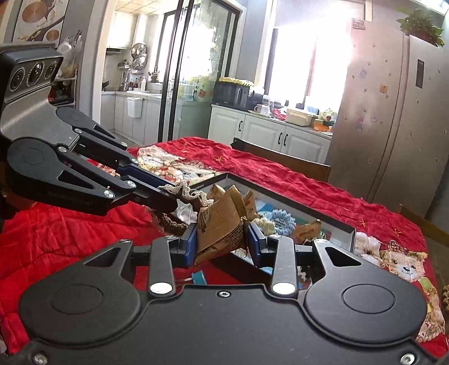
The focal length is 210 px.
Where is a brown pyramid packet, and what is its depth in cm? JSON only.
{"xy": [220, 222], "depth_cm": 12.7}
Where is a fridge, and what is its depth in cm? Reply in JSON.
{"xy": [389, 148], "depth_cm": 105.6}
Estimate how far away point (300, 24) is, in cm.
184.4
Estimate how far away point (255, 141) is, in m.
2.068
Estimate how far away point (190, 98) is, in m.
2.220
